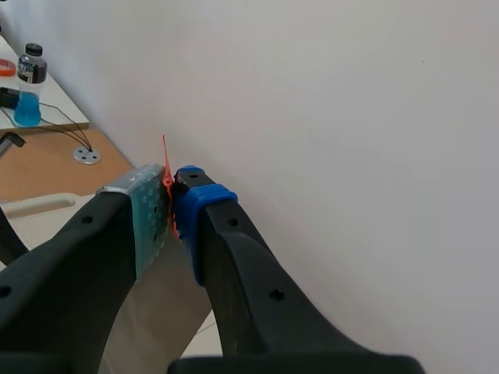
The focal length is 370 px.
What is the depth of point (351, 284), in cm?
64.0
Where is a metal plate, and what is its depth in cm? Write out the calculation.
Location: (86, 156)
Edges: (73, 152), (99, 159)
Span in the image = √((99 − 73)² + (159 − 152)²) = 27 px
Physical span ≈ 7.5 cm
Distance from the camera = focal length × physical span / span in the image = 370 × 7.5 / 27 = 102.8 cm
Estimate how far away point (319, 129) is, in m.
0.633
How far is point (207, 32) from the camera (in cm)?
76.7
